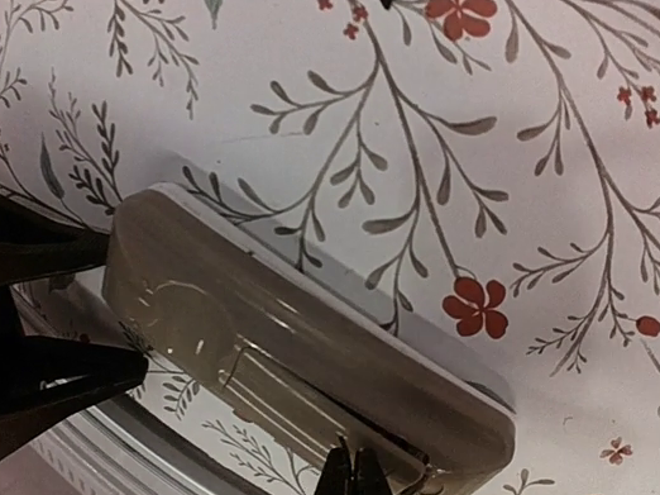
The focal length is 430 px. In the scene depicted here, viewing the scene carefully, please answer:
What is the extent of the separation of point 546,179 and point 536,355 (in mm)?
47

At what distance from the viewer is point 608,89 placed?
79 millimetres

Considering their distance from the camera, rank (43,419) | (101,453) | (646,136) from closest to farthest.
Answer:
(646,136), (43,419), (101,453)

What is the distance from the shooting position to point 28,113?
0.149m

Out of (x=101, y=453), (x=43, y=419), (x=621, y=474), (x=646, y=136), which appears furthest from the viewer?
(x=101, y=453)

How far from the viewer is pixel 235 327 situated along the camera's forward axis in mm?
105

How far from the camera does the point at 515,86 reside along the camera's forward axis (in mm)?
87

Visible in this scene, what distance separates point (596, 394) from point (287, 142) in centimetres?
11.1

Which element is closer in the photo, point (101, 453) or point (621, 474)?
point (621, 474)

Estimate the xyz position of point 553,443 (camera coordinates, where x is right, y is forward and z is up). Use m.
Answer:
(0.067, 0.110, -0.060)

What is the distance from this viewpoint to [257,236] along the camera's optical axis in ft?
0.405

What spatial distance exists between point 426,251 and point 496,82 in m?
0.045

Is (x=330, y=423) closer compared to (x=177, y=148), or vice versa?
(x=330, y=423)

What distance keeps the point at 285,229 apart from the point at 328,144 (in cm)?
2.7

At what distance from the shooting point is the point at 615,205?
0.086 meters

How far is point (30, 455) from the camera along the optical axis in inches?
10.56

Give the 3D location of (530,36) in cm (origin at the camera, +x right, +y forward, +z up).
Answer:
(4.5, 8.2, 4.8)

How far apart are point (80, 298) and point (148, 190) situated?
8.7 centimetres

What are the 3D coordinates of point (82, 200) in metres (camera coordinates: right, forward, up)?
(-0.096, 0.148, 0.018)

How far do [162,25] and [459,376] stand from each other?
5.38 inches

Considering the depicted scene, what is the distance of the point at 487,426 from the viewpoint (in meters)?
0.096

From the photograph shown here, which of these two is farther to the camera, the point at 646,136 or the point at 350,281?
the point at 350,281

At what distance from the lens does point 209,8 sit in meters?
0.107
